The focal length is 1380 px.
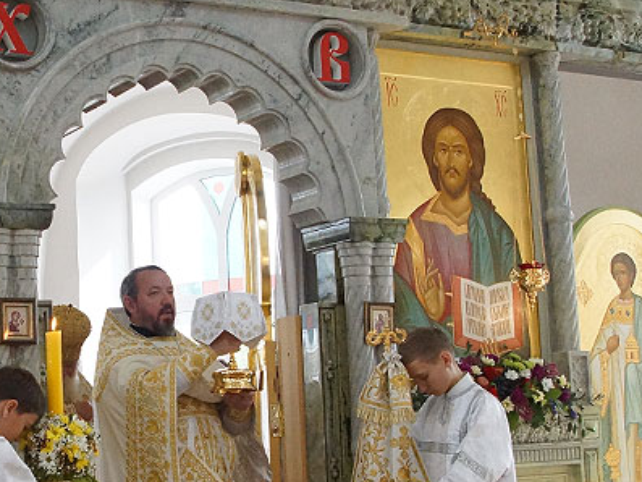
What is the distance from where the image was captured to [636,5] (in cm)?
898

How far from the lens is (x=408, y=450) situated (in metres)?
6.51

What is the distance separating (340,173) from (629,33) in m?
2.54

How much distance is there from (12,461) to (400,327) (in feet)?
10.3

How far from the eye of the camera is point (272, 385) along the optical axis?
7907 millimetres

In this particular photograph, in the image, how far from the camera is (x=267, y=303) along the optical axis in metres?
8.96

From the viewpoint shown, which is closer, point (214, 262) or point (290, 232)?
point (290, 232)

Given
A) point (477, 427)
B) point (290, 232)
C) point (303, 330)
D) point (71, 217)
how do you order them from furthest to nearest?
point (71, 217) > point (290, 232) > point (303, 330) > point (477, 427)

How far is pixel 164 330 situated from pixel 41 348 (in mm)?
812

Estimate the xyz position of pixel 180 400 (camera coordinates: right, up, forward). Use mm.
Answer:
(-703, -797, 6851)

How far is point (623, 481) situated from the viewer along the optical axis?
9.06 m

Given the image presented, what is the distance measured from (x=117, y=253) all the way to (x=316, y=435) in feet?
19.5

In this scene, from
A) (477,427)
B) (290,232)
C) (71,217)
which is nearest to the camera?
(477,427)

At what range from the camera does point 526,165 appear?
8.47 meters

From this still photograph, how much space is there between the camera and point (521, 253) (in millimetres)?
8349

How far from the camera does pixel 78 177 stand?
12.7 m

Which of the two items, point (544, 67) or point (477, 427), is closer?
point (477, 427)

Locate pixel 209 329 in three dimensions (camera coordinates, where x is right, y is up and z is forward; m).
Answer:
(-0.54, -0.42, 6.62)

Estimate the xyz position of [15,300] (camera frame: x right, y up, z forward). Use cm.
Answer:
(-142, -27, 635)

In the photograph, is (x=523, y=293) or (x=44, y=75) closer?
(x=44, y=75)

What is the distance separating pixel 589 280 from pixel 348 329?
7.47 feet

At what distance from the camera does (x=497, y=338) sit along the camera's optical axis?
321 inches

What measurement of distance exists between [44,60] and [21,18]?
0.74 feet
